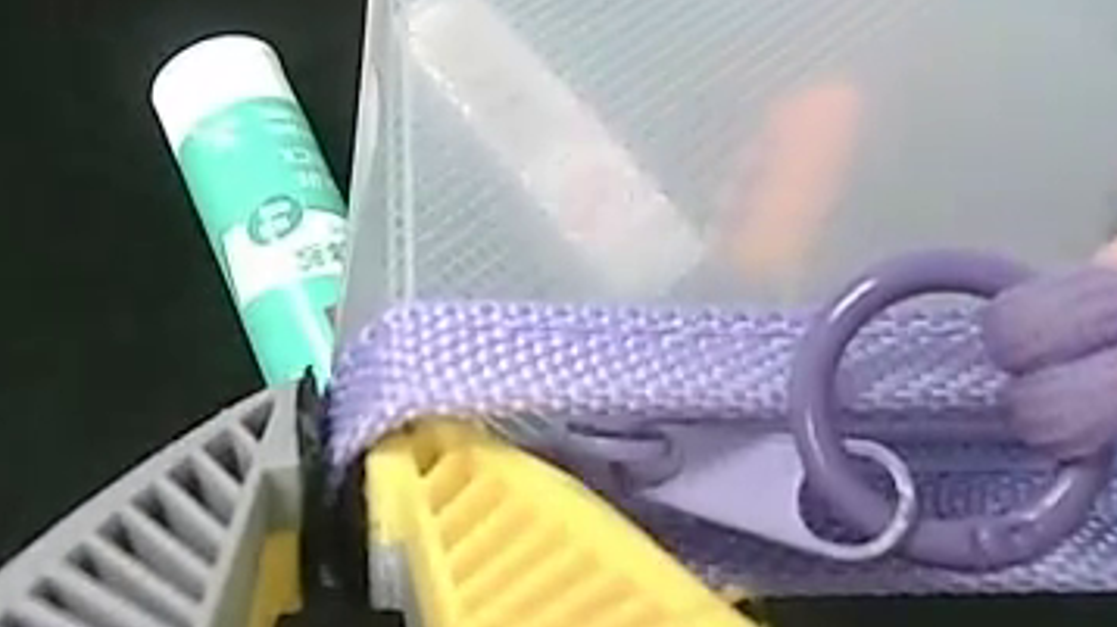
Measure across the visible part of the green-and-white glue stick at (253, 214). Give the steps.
True size ≈ 1.9 cm
Edge pixels: (207, 233), (334, 182)
Apparent size = √((334 - 207)² + (233 - 182)²) = 137 px
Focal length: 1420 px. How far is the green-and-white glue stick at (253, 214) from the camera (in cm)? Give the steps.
Depth = focal length · true size / apparent size = 1420 · 1.9 / 137 = 19.7 cm
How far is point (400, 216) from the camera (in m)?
0.19
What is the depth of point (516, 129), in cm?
20.9
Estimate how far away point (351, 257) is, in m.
0.19
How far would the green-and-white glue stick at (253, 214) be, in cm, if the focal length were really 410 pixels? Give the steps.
Depth = focal length · true size / apparent size = 410 · 1.9 / 137 = 5.7 cm
